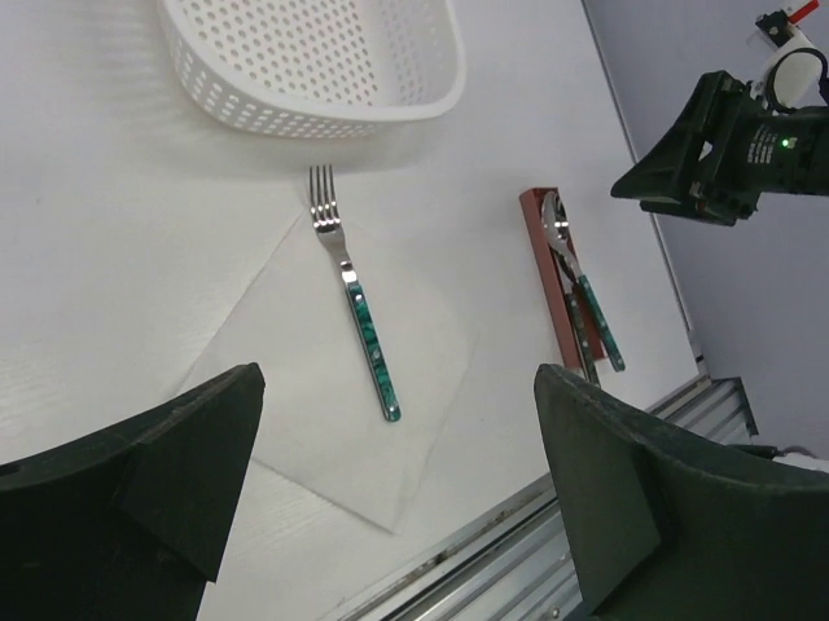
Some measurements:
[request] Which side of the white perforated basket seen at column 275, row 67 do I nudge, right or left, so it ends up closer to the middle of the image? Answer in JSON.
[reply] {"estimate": "left"}
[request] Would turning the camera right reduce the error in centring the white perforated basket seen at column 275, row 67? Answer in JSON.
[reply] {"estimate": "no"}
